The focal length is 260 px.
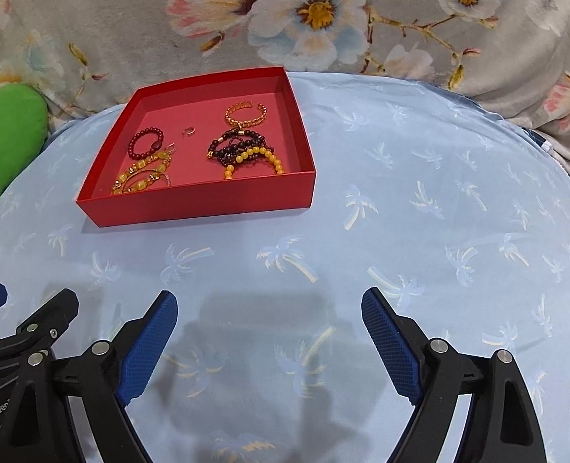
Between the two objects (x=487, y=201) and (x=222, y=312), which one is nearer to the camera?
(x=222, y=312)

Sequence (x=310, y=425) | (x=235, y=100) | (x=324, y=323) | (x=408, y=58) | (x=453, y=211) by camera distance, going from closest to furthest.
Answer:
(x=310, y=425) → (x=324, y=323) → (x=453, y=211) → (x=235, y=100) → (x=408, y=58)

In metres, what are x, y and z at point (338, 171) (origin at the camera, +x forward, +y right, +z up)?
(0.287, 0.061, 0.068)

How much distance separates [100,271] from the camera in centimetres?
19.9

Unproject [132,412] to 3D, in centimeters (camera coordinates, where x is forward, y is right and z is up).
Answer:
(13.1, -10.8, -13.4)

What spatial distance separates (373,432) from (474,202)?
28.0 cm

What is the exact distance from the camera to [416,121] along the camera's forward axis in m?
0.341

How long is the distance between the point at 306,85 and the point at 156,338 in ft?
1.350

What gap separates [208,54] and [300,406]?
53.7 cm

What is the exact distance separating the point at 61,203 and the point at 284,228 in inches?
12.11

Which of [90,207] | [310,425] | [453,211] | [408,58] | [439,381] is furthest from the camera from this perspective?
[408,58]

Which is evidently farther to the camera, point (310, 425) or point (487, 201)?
point (487, 201)

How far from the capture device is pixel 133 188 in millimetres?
262

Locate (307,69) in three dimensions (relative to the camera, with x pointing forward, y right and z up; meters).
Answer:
(0.444, 0.049, 0.322)

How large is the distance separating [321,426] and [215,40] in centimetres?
55.1

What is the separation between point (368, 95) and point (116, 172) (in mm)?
389

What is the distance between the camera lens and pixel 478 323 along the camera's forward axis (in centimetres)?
17.1

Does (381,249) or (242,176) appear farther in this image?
(242,176)

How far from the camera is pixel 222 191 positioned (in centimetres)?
21.8

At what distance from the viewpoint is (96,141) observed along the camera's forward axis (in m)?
0.339

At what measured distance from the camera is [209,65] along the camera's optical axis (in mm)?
417

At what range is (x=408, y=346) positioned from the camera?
0.230ft

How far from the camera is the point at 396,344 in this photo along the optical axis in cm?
7.5
